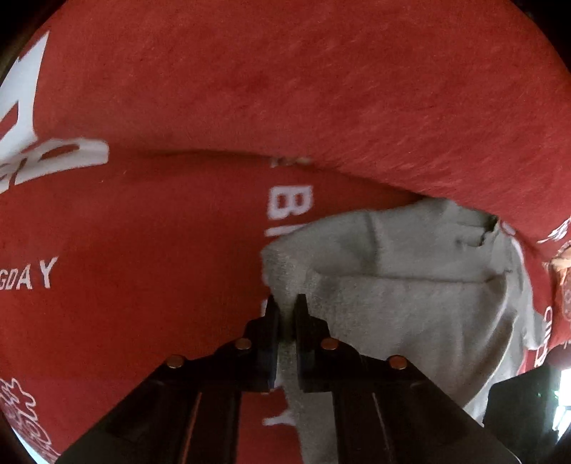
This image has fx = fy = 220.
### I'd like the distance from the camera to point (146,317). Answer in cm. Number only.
12.8

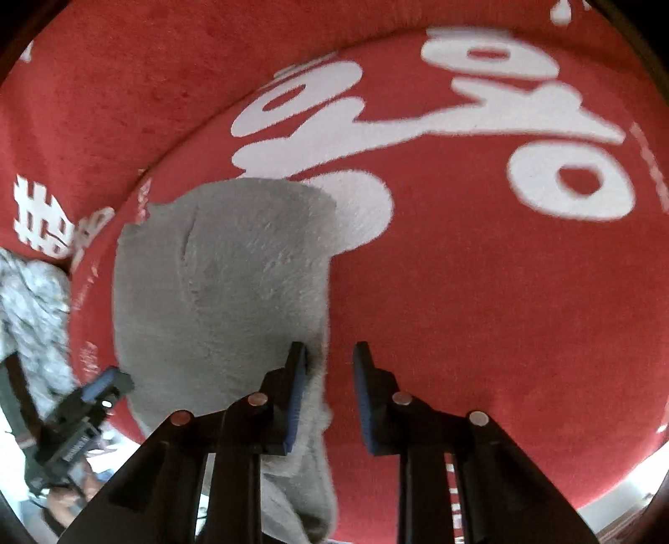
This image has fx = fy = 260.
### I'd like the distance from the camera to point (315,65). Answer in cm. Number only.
20.2

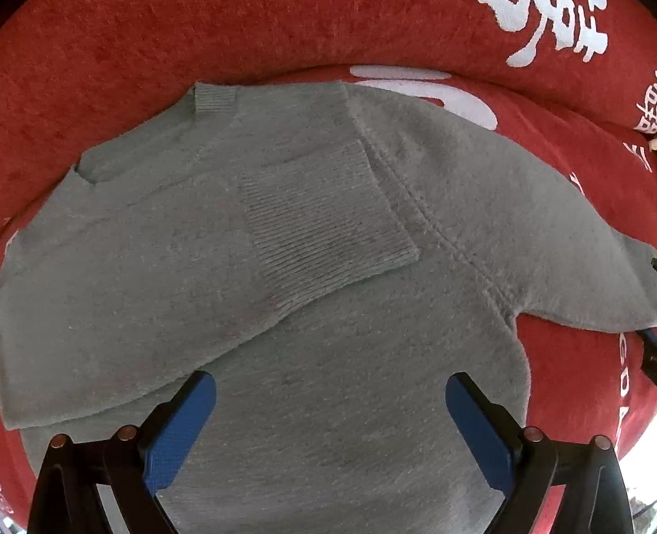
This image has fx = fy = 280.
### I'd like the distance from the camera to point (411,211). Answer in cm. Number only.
17.5

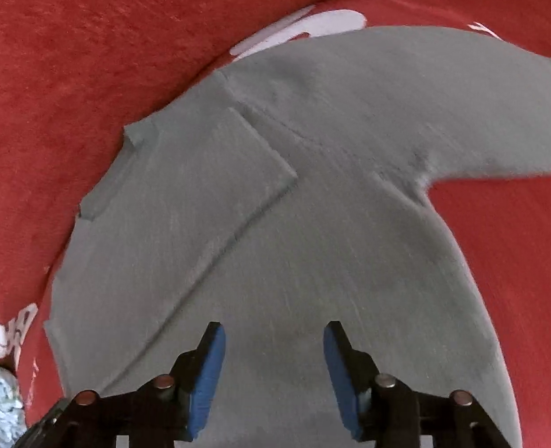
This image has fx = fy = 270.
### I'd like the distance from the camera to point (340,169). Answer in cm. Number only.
15.4

